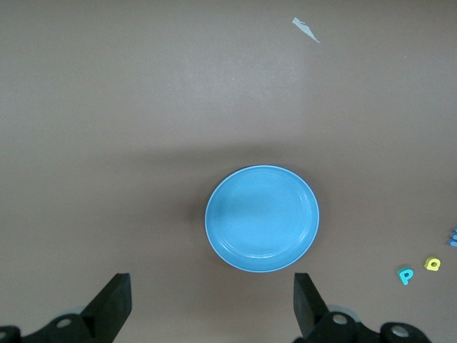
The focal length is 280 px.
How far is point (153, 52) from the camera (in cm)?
43.1
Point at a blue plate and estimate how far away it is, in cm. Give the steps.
Location: (262, 214)
Edges: (205, 218), (318, 218)
Size in the image = 318 - 205 = 113 px
Actual size: about 19.7 cm
Depth = focal length * actual size / size in the image = 280 * 19.7 / 113 = 48.8 cm
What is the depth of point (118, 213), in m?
0.489
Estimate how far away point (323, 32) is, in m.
0.432
